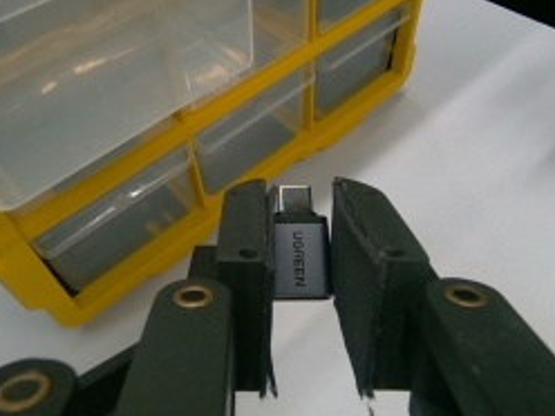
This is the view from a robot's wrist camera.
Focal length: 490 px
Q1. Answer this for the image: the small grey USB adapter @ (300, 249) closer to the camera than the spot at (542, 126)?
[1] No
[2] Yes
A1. 2

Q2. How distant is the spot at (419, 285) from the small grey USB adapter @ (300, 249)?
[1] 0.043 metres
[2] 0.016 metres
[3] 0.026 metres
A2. 3

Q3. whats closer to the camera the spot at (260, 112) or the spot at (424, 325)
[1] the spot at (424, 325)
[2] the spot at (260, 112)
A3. 1

